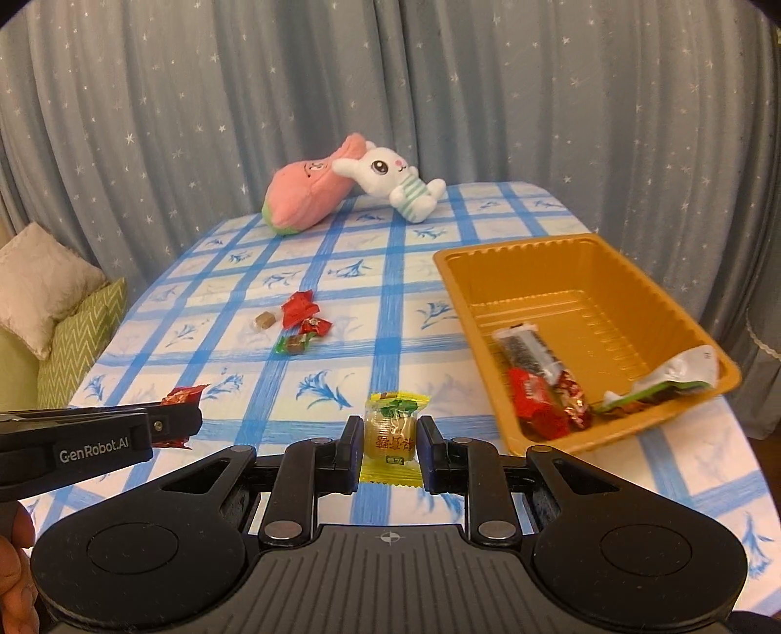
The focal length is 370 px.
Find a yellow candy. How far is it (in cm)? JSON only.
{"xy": [392, 429], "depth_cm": 13.2}
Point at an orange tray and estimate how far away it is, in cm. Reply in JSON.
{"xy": [659, 292], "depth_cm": 27.8}
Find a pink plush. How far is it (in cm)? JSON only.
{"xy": [305, 195], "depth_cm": 59.0}
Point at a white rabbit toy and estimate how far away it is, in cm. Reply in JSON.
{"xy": [396, 181], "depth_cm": 56.6}
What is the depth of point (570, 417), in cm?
25.1
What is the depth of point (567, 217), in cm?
57.1
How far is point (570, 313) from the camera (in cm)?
37.5
